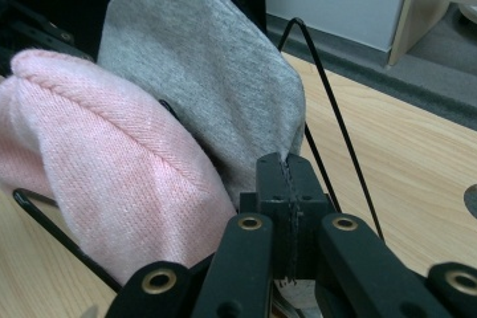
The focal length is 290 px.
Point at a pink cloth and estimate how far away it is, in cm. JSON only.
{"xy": [82, 142], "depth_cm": 10.2}
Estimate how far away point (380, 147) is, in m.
0.32
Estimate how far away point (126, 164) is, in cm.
10.3
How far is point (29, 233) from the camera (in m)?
0.30
